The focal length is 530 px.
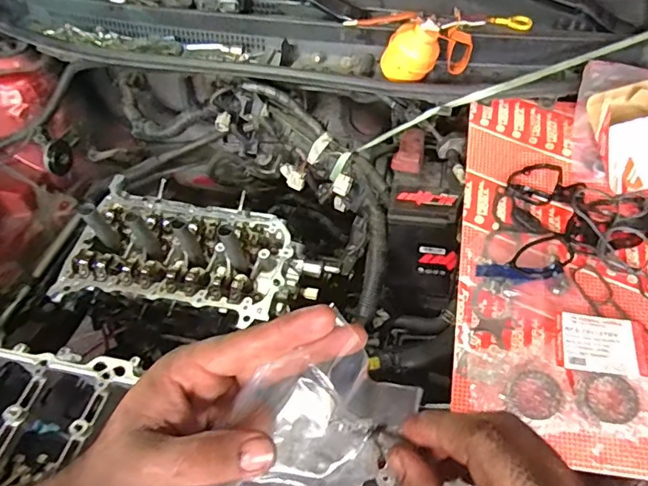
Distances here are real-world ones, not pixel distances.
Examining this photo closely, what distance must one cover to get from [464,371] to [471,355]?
0.02 m

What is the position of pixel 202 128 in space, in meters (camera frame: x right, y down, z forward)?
(-0.288, -0.273, 1.287)

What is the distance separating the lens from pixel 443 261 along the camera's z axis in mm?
824

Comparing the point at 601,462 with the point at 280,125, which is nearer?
the point at 601,462

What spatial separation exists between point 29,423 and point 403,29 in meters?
0.71

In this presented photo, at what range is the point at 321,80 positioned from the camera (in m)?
0.81

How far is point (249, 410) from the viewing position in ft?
0.87

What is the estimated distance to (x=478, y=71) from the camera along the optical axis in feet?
2.77

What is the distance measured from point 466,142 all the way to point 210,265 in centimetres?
50.0

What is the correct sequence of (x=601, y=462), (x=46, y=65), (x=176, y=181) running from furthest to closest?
(x=176, y=181), (x=46, y=65), (x=601, y=462)

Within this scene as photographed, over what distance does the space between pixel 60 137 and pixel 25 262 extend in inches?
11.16

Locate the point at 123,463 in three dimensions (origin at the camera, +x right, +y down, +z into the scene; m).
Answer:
(-0.091, 0.101, 0.246)

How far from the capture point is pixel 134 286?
3.108 ft

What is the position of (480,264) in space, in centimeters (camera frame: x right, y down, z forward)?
(19.9, 2.8, 65.4)

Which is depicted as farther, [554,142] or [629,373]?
[554,142]

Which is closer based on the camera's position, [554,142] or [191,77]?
[554,142]

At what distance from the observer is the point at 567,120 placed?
2.578 ft

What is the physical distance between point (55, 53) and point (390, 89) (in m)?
0.68

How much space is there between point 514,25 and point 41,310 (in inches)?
41.71

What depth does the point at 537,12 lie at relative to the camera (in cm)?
85.3

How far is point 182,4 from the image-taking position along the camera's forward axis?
0.93m

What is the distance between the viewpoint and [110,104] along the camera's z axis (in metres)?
1.29

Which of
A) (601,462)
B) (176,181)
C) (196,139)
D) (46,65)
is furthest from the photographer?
(176,181)
